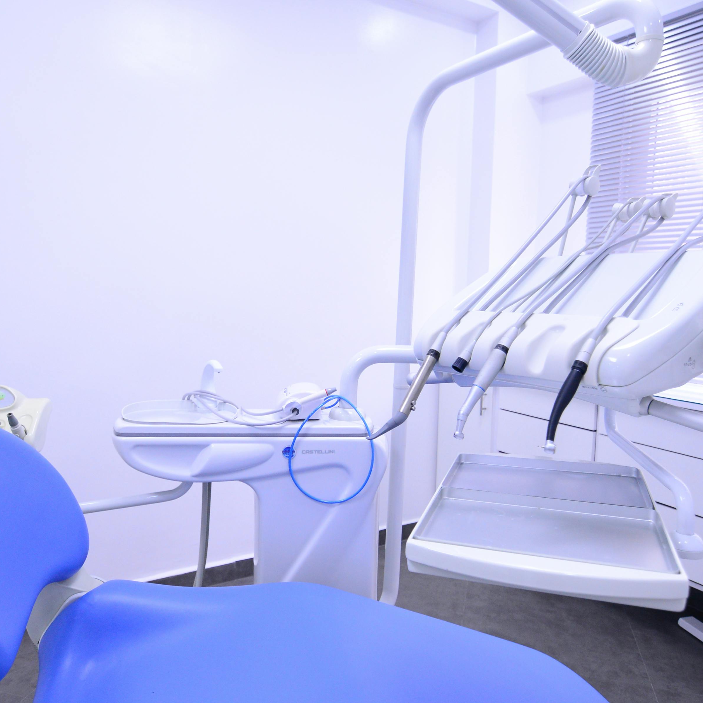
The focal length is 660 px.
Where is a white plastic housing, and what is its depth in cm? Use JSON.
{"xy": [622, 344], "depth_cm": 90.1}
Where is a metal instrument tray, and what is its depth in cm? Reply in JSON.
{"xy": [550, 511], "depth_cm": 101.0}
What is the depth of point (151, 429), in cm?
146.9
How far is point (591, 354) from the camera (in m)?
0.911
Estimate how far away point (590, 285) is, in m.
1.107
